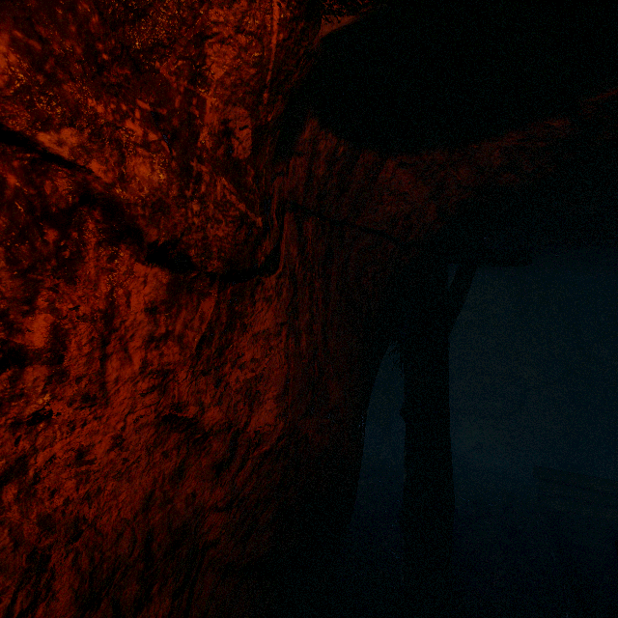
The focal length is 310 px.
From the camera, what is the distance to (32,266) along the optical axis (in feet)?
2.67

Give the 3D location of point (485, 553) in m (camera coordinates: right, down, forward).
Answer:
(2.54, 3.52, 4.45)

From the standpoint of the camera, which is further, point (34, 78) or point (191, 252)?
point (191, 252)

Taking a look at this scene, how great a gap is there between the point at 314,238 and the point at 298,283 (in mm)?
401

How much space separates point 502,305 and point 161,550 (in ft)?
26.9

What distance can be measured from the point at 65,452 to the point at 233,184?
1117 millimetres

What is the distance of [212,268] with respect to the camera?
127 cm

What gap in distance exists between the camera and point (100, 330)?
95cm

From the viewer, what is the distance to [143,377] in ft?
3.58

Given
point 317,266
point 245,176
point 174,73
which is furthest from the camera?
point 317,266

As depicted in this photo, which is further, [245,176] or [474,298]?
[474,298]

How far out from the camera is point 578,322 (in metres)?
7.05

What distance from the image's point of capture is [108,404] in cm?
100

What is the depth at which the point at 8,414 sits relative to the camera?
0.80 metres

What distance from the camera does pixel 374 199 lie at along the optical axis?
8.24ft

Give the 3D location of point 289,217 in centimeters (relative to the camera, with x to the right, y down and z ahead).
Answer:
(-12, -56, 190)

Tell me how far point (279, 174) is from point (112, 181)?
0.99 meters

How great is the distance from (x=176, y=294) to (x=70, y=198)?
41 centimetres

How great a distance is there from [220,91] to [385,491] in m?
7.05

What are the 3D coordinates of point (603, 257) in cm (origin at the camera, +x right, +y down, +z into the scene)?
(484, -85, 508)

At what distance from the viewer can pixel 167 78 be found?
1.06m

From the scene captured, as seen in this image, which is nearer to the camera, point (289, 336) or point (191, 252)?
point (191, 252)

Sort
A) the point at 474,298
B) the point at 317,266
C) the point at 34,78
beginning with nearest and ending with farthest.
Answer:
the point at 34,78, the point at 317,266, the point at 474,298
